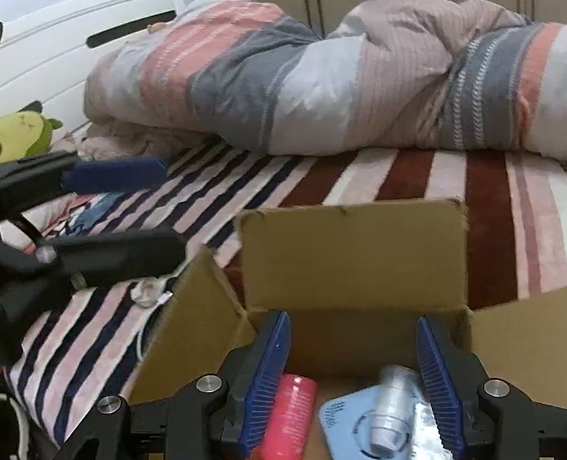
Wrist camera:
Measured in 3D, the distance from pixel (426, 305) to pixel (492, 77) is 47 cm.
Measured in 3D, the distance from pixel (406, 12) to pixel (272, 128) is 34 cm.
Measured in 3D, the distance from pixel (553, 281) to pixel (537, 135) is 29 cm.
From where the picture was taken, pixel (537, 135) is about 44 cm away.
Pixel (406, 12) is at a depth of 53 cm.
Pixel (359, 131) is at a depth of 59 cm.
